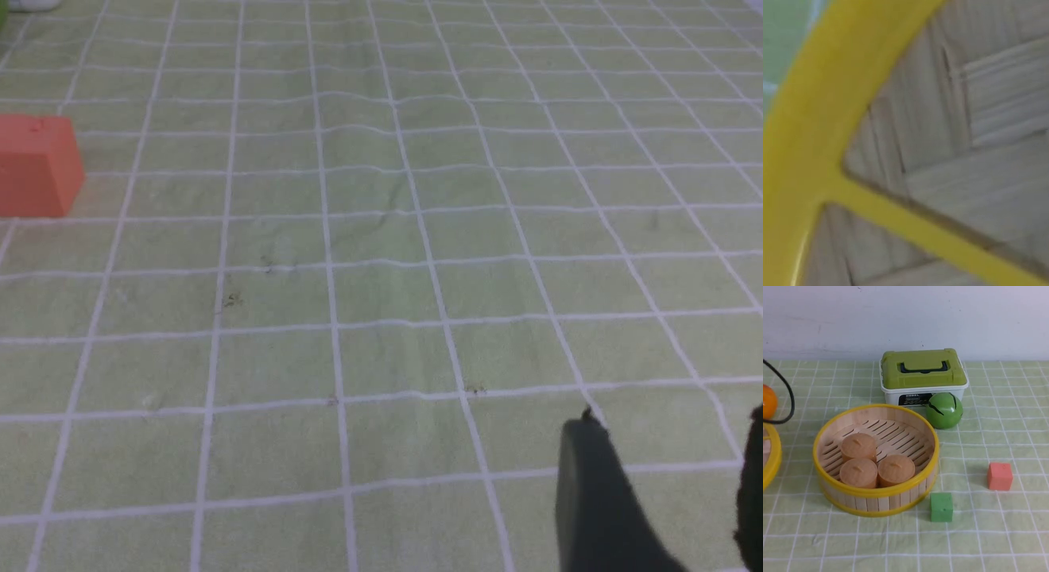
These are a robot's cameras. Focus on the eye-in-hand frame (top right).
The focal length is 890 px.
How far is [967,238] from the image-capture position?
0.473ft

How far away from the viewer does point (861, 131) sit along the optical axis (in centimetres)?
15.1

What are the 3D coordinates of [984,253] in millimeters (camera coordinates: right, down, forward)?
(12, 18, 143)

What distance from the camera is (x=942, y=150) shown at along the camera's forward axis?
14.7 cm

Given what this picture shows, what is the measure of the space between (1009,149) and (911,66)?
0.069 feet

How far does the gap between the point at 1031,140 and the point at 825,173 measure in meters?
0.034

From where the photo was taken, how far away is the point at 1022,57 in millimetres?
145

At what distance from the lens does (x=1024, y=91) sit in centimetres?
14.4

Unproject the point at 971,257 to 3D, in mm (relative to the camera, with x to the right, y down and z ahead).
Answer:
(10, 18, 144)

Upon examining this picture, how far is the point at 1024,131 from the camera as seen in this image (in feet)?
0.470

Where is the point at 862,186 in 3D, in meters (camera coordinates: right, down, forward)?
(-0.007, 0.007, 0.150)

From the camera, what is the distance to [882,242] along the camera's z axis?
5.85 inches

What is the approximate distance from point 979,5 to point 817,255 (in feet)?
0.159

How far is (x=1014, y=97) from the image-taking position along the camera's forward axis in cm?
14.4

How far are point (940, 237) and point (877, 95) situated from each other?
0.025m

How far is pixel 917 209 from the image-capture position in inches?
5.80
